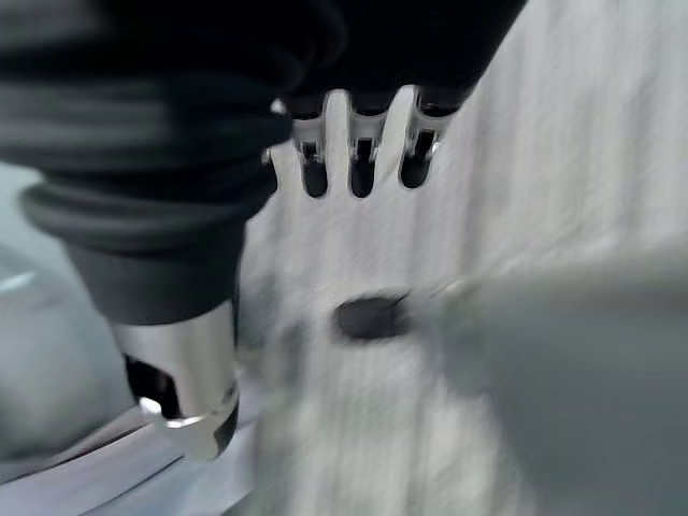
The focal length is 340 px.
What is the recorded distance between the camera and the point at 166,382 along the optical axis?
7.0cm

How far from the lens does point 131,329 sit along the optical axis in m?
0.06

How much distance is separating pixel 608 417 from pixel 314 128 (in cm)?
17.7

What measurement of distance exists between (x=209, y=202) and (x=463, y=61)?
0.214ft

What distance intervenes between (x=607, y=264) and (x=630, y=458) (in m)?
0.09

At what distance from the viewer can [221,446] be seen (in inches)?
3.50

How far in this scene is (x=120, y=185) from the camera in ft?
0.16

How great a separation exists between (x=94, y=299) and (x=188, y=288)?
0.02m

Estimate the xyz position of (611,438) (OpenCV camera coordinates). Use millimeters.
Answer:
(119, 69, 141)

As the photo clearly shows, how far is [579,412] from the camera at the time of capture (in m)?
0.15

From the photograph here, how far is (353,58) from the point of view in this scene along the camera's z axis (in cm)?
6.7

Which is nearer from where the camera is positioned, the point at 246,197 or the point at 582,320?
the point at 246,197

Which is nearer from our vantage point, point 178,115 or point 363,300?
point 178,115

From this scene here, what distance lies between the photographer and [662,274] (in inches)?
5.96

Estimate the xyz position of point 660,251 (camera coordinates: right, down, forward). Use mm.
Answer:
(155, -11, 157)

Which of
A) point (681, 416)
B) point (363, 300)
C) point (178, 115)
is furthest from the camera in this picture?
point (363, 300)

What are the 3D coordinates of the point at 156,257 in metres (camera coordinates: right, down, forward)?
(-0.028, -0.003, 0.056)

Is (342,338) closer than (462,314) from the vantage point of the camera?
No

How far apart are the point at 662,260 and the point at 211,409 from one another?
0.20m

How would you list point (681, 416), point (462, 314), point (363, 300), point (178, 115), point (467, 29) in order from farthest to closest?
1. point (363, 300)
2. point (462, 314)
3. point (681, 416)
4. point (467, 29)
5. point (178, 115)

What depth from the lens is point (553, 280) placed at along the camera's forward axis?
0.591 feet

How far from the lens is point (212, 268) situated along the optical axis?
6.2 centimetres

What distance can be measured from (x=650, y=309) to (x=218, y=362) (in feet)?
0.60
